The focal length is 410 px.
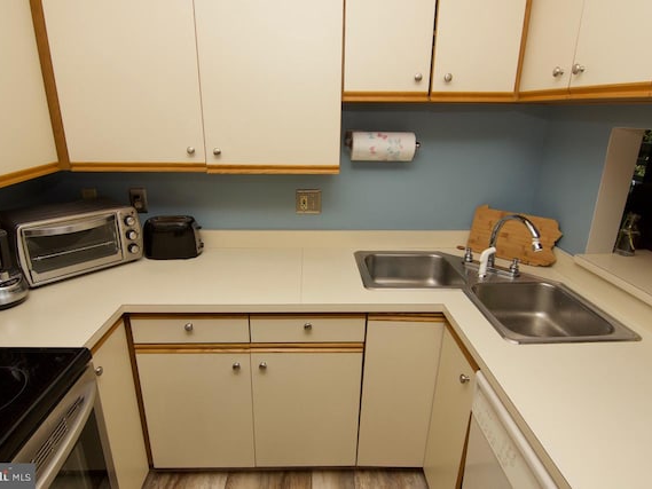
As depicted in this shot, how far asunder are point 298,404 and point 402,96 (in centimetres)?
124

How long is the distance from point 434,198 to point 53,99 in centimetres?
159

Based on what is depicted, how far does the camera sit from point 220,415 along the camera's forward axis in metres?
1.60

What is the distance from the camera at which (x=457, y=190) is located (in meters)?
1.93

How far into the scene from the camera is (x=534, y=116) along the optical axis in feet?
6.05

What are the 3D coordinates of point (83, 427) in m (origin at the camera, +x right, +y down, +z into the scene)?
(-0.64, 0.48, 1.07)

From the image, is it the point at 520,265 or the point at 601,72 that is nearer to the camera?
the point at 601,72

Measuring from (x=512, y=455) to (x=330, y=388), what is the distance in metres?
0.75

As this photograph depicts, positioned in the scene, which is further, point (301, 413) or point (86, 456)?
point (301, 413)

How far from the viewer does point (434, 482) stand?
1574 millimetres

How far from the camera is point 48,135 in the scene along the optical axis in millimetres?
1446

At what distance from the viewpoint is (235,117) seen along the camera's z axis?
149cm

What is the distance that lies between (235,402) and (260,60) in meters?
1.28

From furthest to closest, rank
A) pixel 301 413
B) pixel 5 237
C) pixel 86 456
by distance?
pixel 301 413
pixel 5 237
pixel 86 456

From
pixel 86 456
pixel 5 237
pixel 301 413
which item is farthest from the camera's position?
pixel 301 413

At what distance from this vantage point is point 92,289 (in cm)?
148

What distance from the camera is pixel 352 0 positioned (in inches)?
54.9

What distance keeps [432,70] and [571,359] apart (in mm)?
1048

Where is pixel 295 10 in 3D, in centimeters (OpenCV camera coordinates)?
(-11, -79, 138)

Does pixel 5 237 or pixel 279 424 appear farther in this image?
pixel 279 424

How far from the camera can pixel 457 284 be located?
167 cm

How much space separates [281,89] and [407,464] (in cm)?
158

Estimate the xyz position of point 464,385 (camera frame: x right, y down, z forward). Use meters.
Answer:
(0.43, 0.44, 1.27)
